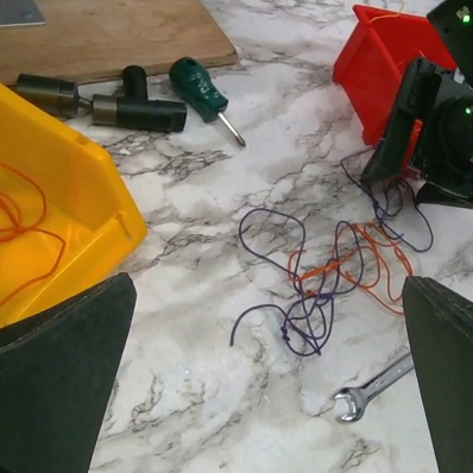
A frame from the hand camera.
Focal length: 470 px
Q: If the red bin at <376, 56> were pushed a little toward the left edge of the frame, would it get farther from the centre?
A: no
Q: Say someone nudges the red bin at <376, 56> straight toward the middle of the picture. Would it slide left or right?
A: left
